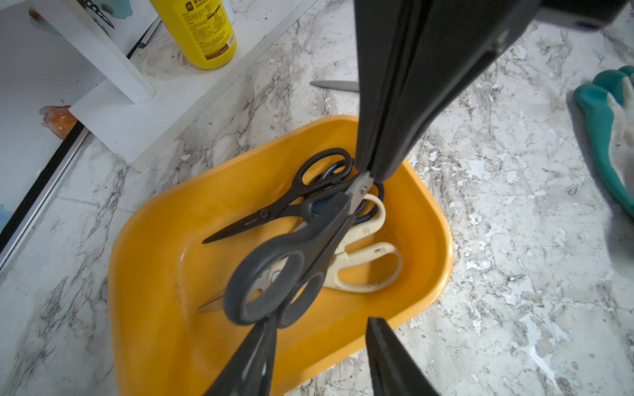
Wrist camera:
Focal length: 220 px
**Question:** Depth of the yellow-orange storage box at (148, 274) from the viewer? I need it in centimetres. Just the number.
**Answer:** 18.9

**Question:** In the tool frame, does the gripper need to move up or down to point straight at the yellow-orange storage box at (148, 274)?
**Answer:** down

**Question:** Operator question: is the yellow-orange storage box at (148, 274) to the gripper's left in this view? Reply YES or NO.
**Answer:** YES

